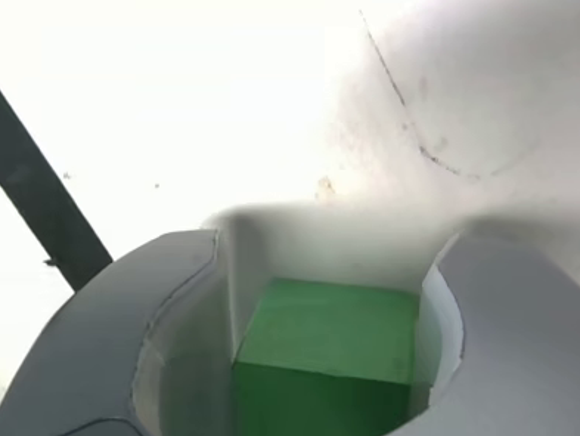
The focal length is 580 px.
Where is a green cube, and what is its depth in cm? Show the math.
Position in the image: (323, 367)
Edges: (233, 368), (411, 382)
Span in the image = √((411 - 233)² + (382 - 368)²) = 179 px
Physical span ≈ 3.7 cm
Depth = focal length × physical span / span in the image = 580 × 3.7 / 179 = 12.0 cm
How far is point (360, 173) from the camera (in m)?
0.140
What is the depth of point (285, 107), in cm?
13.7
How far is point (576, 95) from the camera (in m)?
0.119
